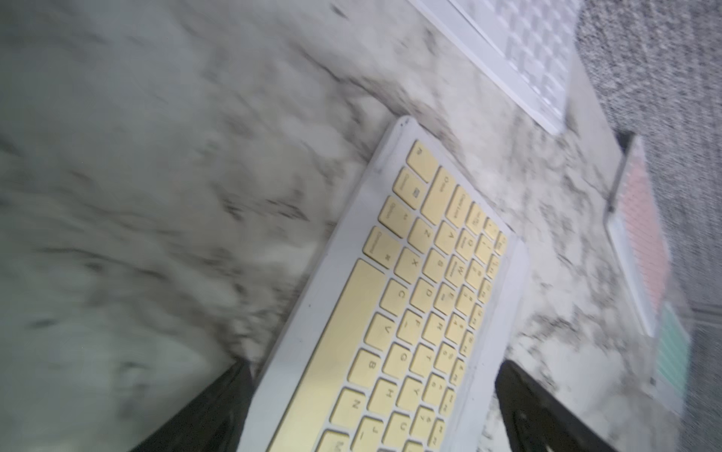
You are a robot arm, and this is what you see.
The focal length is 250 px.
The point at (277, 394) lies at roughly 90 mm from the camera.
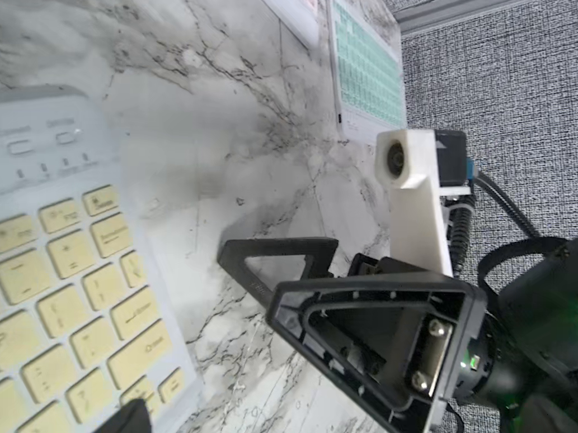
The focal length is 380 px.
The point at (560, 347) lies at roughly 182 mm from the camera.
